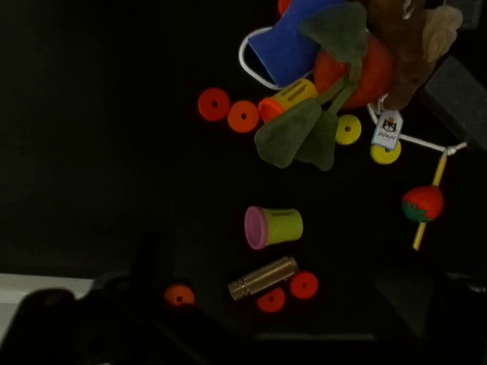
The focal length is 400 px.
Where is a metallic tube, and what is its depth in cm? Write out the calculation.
Location: (262, 278)
Edge pixels: (229, 294), (296, 262)
Apparent size = √((296 - 229)² + (294 - 262)²) = 74 px
True size ≈ 9.0 cm
Depth = focal length · true size / apparent size = 400 · 9.0 / 74 = 48.6 cm
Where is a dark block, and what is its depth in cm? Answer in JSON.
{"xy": [467, 104], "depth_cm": 47.5}
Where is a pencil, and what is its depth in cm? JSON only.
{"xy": [439, 170], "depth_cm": 49.9}
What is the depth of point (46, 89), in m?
0.414
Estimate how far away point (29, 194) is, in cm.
43.8
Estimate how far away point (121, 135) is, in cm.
43.6
